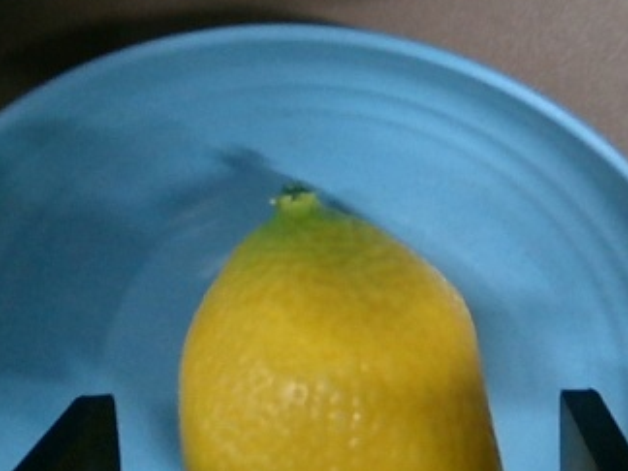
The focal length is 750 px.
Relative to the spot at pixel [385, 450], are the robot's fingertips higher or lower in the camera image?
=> Higher.
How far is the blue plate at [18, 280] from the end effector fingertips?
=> Approx. 2.9 in.
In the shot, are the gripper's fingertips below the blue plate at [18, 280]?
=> Yes.
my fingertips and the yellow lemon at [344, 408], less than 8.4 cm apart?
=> Yes.
